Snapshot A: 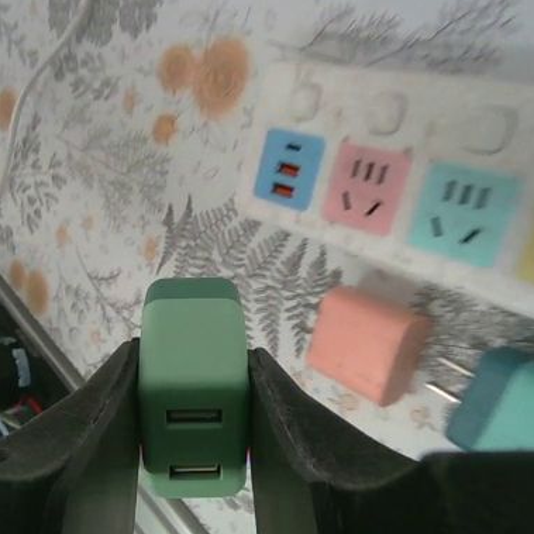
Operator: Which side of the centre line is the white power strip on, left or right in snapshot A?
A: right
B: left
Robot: A
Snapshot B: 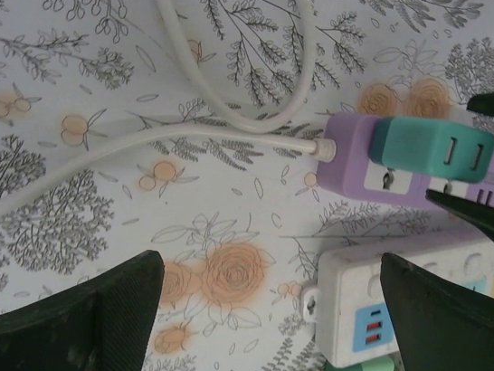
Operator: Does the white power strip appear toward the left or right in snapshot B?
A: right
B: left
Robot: A
